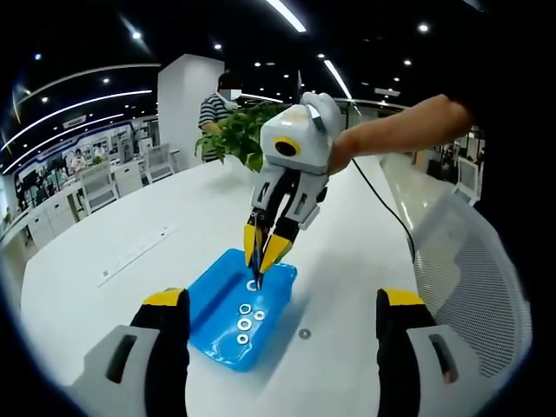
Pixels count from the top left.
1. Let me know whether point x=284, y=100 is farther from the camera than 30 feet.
no
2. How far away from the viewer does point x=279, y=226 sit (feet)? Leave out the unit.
0.7
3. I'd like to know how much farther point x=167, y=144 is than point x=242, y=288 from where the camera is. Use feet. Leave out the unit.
6.7
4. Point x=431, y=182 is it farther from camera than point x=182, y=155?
yes
